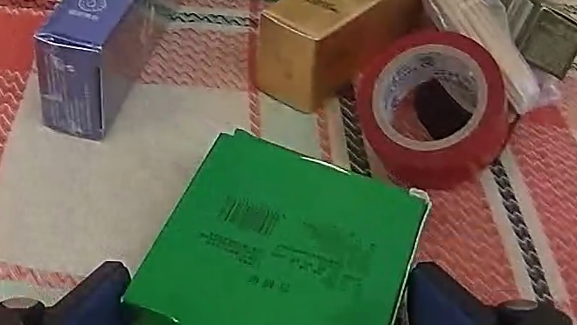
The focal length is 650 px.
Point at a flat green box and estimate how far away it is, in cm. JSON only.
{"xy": [280, 269], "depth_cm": 14.4}
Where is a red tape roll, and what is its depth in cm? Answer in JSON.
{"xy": [433, 107], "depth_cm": 22.1}
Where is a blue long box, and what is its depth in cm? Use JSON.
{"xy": [122, 15], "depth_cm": 18.8}
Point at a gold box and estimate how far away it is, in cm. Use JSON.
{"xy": [341, 24], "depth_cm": 21.0}
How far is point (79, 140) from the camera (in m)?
0.20
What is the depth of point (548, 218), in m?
0.20
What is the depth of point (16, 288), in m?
0.16
